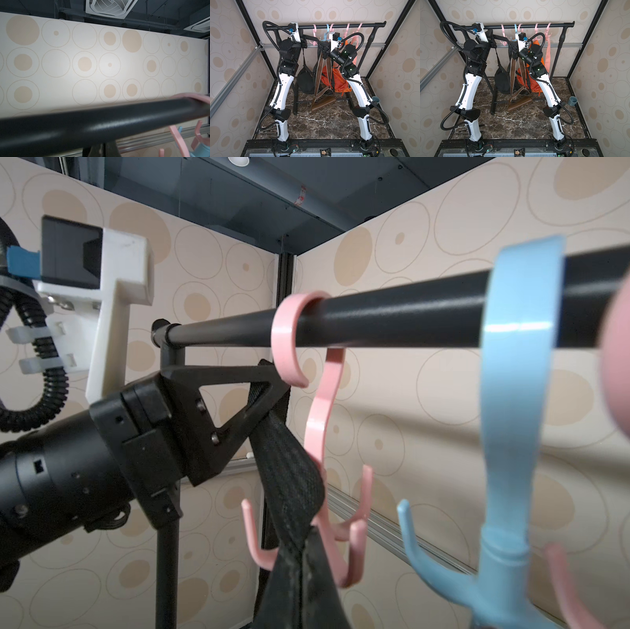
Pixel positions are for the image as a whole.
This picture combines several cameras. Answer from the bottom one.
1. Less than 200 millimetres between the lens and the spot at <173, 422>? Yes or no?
Yes
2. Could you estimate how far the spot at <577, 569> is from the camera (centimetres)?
Its depth is about 29.5 centimetres.
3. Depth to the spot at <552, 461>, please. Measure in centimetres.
The depth is 30.7 centimetres.
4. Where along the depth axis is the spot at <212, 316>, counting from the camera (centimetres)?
60.3 centimetres, roughly.
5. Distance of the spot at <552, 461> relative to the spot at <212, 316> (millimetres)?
My estimate is 630 millimetres.
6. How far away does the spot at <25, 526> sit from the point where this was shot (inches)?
I'd estimate 4.7 inches.
